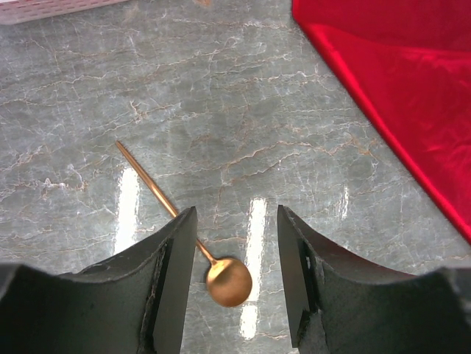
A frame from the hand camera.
Prompt: does the tool need to go right to center on the white basket at 33,11
Answer in JSON.
Response: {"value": false}

Prompt: How much more must the gripper move forward for its fingers to be level with the white basket at 33,11 in millimeters? Answer in JSON.
Response: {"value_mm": 190}

Prompt: Is 80 mm more than the distance from the fingertips to the spoon handle at 149,182? Answer in JSON.
Response: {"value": false}

